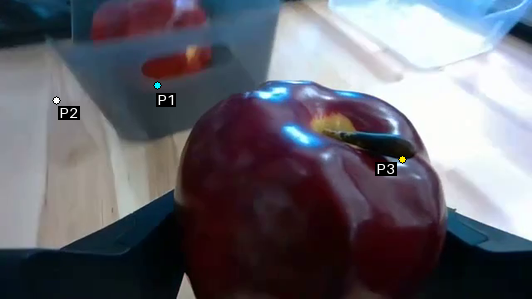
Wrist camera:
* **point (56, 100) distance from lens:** 22.7 cm
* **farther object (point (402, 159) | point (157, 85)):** Point (157, 85)
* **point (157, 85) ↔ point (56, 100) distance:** 12.7 cm
